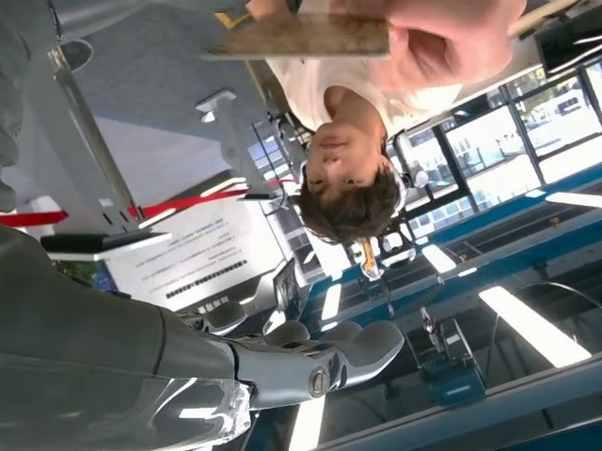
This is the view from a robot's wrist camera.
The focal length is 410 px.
(1) Find which of point x=66, y=199 and point x=455, y=344 lies farther from the camera.
Solution: point x=455, y=344
(2) Estimate the distance between the camera and point x=467, y=411. Measure in feet.
Solution: 6.9ft
(3) Not the pixel distance, the real one: how far is point x=66, y=199 from point x=48, y=111 in feet?
Solution: 1.0ft
